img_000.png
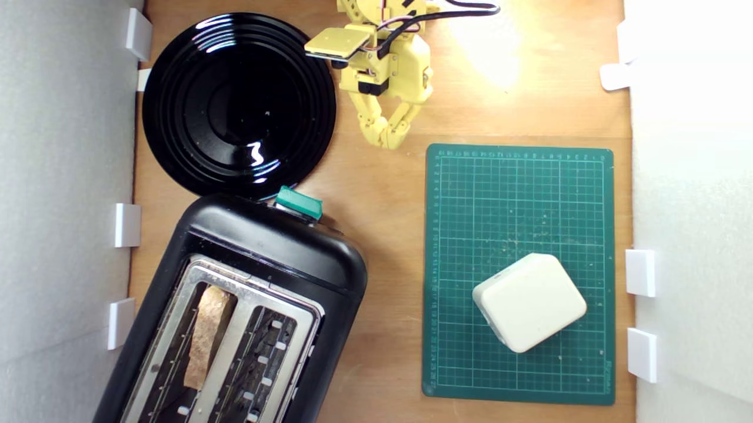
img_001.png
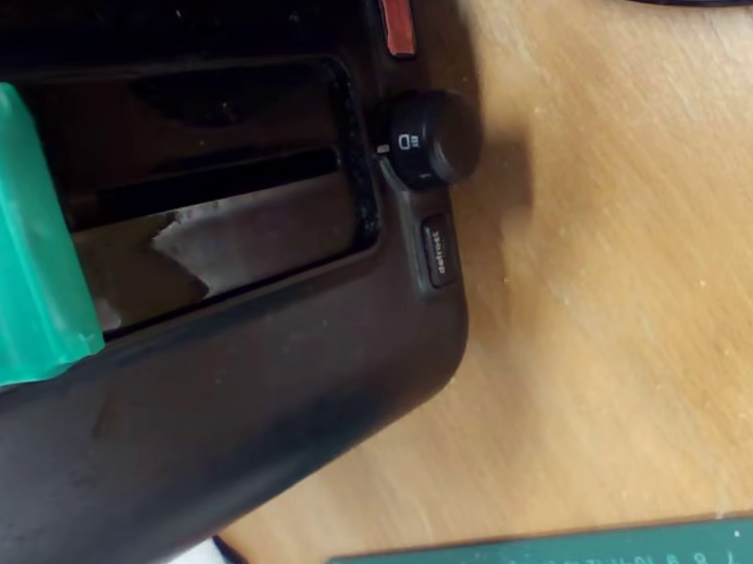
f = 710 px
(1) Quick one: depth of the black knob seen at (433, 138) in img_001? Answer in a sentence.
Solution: From where the picture was taken, the black knob seen at (433, 138) in img_001 is about 269 mm away.
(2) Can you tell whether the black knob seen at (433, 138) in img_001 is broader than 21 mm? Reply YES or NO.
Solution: YES
